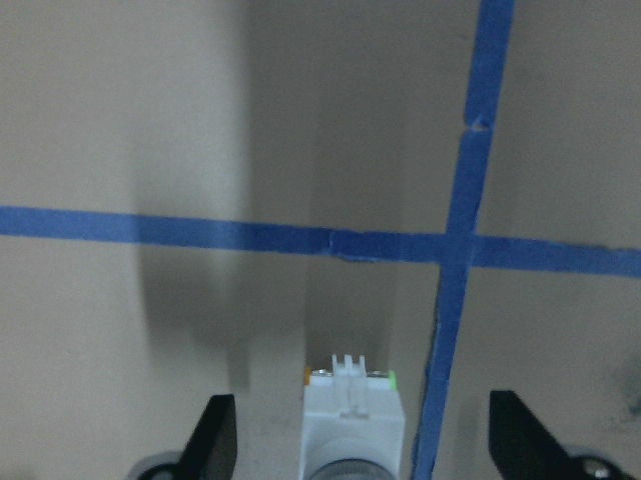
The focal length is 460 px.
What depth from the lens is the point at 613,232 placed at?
154 mm

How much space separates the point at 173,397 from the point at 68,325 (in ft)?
0.147

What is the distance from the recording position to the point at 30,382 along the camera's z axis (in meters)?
0.167

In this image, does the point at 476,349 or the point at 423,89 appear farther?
the point at 476,349

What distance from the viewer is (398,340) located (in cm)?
16.4

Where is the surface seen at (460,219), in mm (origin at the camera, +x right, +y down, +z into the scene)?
(44, -6, 152)

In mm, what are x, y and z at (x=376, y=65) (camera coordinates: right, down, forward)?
(15, -51, 138)

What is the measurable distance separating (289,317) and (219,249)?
34 mm

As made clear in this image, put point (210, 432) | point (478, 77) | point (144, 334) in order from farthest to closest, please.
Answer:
point (144, 334) > point (478, 77) > point (210, 432)

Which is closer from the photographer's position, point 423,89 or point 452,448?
point 423,89

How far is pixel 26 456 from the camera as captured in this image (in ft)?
0.576

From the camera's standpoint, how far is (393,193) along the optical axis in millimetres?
149

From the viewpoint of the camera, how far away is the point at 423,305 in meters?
0.160

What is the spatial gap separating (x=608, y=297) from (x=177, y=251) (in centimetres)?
14.9

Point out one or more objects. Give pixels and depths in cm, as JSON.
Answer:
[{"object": "button", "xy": [353, 419], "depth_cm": 13.1}]

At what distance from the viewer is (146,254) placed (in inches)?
6.04

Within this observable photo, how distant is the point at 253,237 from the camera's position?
0.500 feet

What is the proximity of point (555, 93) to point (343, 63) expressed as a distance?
0.066 meters
